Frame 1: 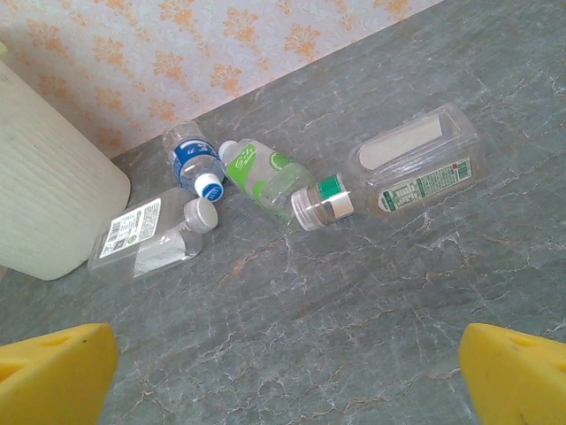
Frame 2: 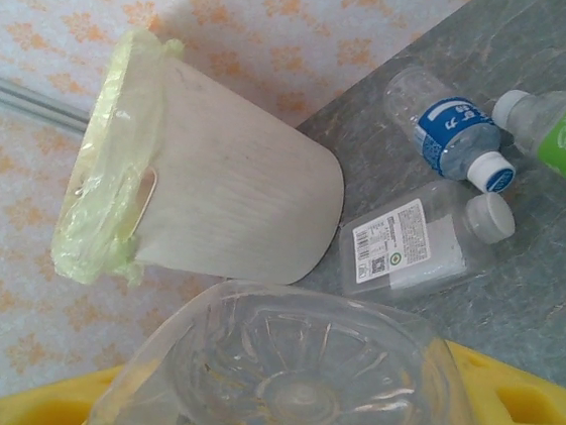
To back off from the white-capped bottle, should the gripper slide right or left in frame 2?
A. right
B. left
B
